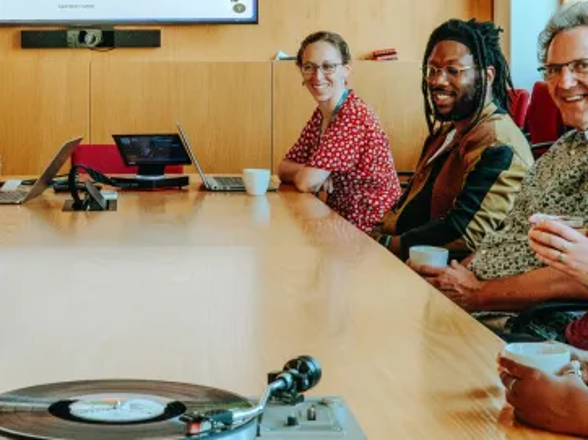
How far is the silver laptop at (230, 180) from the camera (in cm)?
482.8
